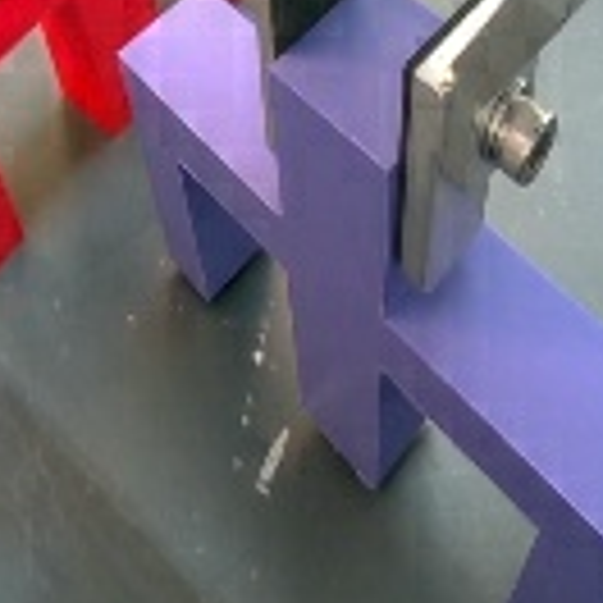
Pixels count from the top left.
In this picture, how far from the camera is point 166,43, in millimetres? 193 mm
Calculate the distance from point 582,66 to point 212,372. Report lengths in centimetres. 17.5 cm
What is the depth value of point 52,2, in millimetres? 224 mm
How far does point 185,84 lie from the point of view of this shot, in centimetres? 18.6 cm
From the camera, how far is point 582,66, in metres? 0.283 m
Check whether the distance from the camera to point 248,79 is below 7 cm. No
